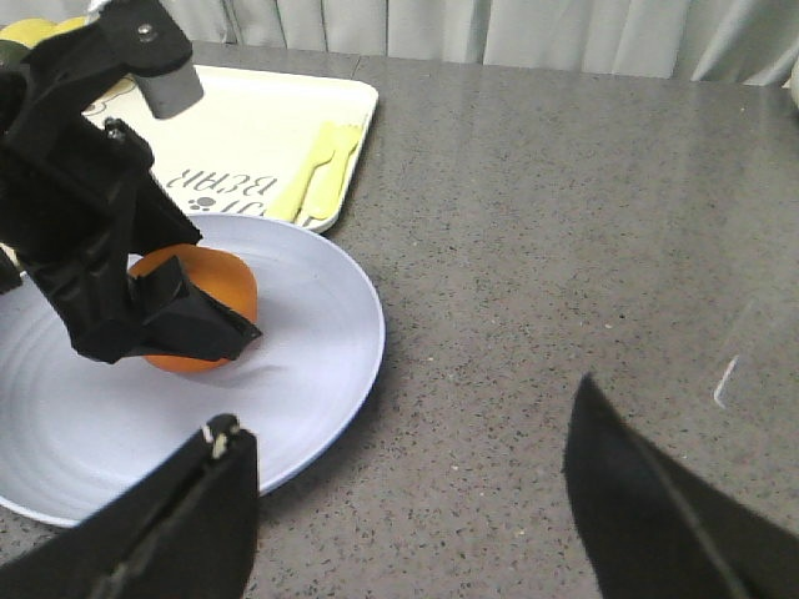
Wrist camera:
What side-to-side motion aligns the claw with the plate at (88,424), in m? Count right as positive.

-0.167

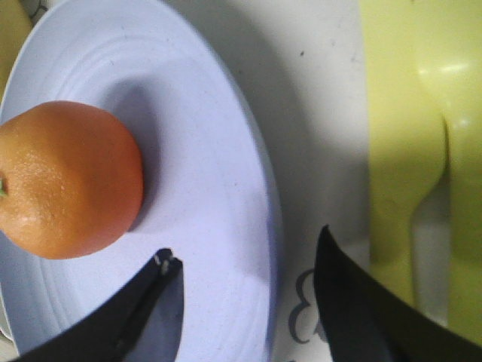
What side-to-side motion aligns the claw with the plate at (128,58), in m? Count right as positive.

-0.060

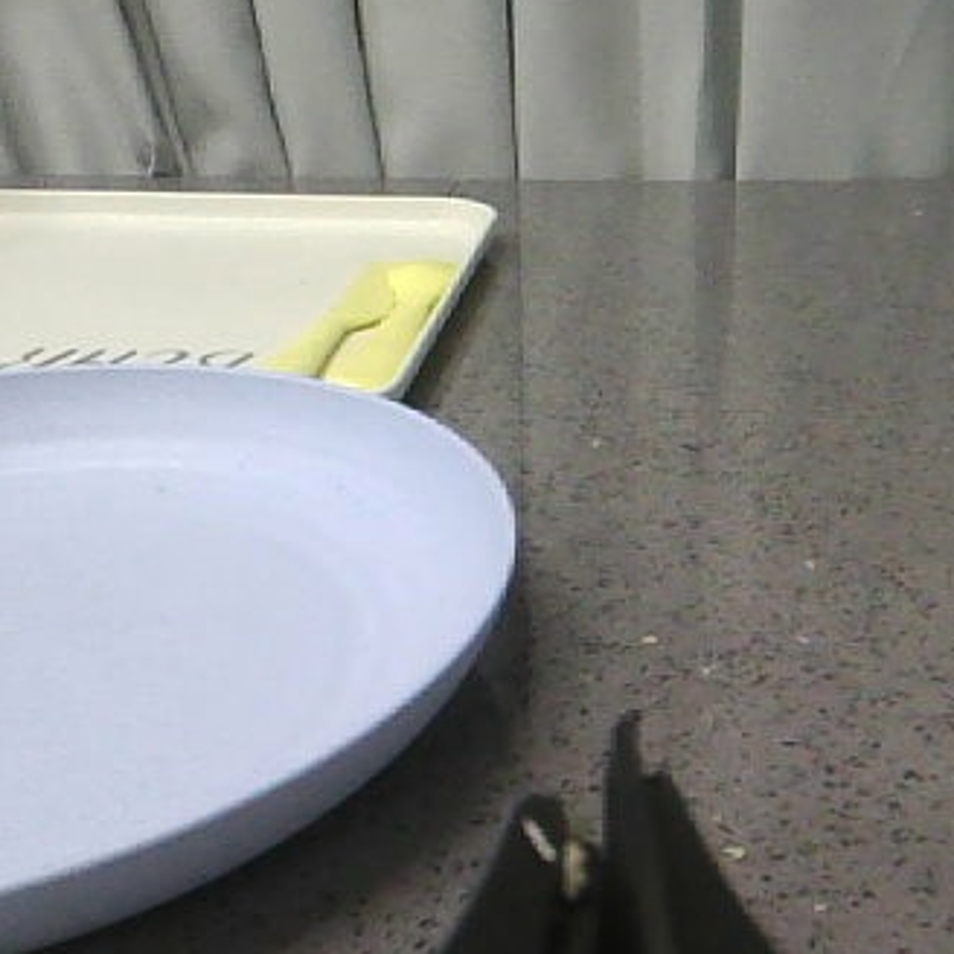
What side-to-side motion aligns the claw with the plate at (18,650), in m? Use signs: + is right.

-0.124

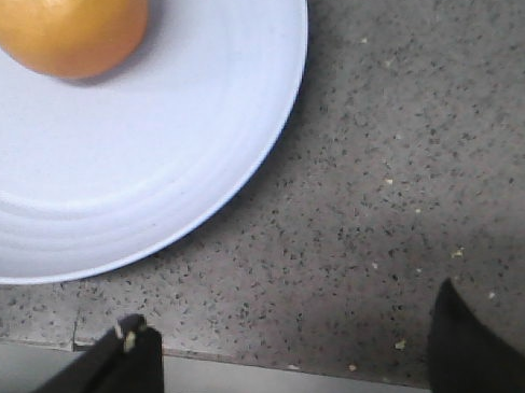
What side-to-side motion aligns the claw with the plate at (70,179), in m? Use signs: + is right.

-0.104

